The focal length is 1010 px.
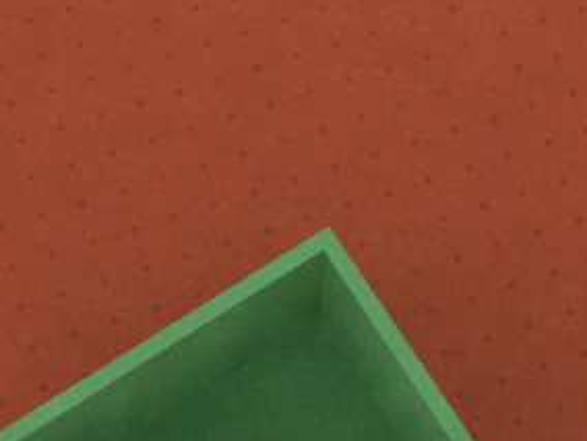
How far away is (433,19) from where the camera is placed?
30.4cm

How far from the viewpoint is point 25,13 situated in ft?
1.006

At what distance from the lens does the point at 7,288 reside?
282 mm

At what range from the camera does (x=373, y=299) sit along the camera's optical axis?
0.673 ft

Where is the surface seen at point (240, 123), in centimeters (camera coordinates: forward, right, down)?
(29.5, -1.5, -2.8)

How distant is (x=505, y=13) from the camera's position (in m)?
0.304

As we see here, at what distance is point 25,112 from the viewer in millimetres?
297

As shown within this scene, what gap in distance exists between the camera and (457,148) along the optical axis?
11.49 inches

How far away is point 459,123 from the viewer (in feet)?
0.965

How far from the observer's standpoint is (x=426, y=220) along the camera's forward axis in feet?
0.938
